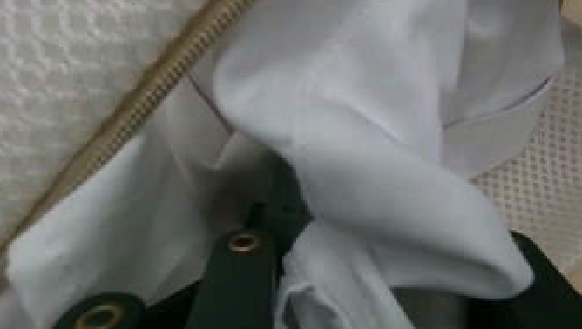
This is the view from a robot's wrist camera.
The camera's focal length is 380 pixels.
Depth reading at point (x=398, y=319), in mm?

Roughly 62 mm.

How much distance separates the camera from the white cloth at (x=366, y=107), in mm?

Roughly 71 mm.

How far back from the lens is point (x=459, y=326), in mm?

Roughly 69 mm.

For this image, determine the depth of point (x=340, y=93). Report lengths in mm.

Roughly 70 mm.

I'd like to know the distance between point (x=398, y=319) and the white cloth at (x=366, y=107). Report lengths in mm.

Roughly 38 mm.

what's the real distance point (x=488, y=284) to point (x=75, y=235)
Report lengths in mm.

Roughly 72 mm.

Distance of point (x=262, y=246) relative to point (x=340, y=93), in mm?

Roughly 33 mm.

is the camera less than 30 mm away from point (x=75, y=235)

Nope.

